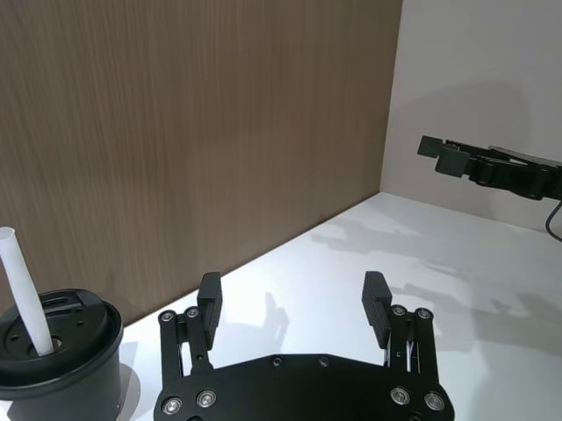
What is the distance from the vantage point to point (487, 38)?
1.971ft

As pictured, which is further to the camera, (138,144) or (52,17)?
(138,144)

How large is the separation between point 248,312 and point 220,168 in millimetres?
183

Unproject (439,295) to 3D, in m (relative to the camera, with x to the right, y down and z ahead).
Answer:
(0.217, 0.113, 0.467)

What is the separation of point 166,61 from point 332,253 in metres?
0.372

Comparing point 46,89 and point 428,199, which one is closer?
point 46,89

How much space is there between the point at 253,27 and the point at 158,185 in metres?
0.224

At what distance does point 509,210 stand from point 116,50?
72.8 cm

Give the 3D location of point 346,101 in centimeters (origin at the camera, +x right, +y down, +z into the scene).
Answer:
(12.0, -20.2, 62.6)

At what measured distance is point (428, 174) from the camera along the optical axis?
30.03 inches

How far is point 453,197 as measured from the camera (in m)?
0.746

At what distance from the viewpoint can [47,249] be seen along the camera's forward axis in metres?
0.309

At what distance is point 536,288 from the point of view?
49.3 cm

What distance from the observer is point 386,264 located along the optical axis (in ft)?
1.776

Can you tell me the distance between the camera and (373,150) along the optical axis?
769 mm

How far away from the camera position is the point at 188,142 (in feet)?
1.288

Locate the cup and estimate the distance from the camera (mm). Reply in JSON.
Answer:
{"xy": [57, 355], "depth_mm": 220}

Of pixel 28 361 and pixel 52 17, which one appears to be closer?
pixel 28 361
